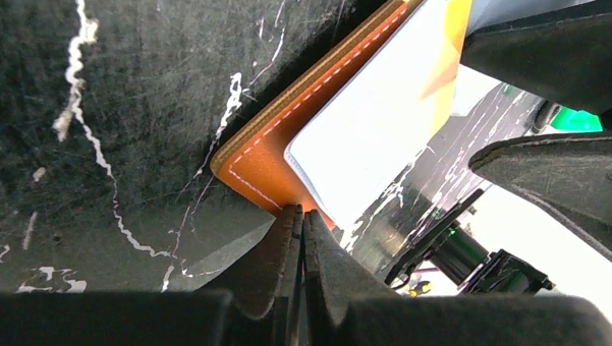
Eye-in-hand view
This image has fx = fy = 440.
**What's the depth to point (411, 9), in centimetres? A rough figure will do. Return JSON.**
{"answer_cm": 10}

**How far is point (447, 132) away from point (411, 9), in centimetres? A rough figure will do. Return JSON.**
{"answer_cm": 16}

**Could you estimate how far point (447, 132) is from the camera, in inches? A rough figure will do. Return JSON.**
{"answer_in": 10}

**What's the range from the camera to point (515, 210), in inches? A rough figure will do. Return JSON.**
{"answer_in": 33}

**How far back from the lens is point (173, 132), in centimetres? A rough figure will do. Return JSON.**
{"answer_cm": 9}

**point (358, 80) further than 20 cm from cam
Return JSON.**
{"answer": false}

